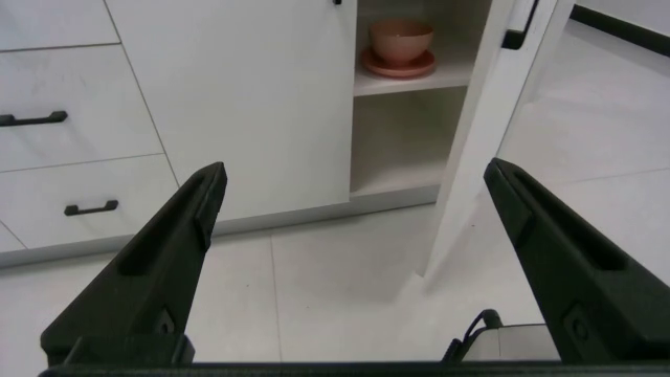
Question: Let me know whether the shelf at (460, 76) is farther from the camera than 400 millimeters. Format: JSON
Answer: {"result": true}

Question: What's the camera's distance to the pink bowl at (399, 39), in mm? Format: JSON
Answer: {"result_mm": 713}

Question: How far is the pink plate at (398, 69) from me, looking through this camera, in mm? Format: JSON
Answer: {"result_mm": 734}

Question: Given the spot at (117, 63) and the spot at (393, 30), return the one closer to the camera. Format: JSON
Answer: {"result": "spot at (117, 63)"}

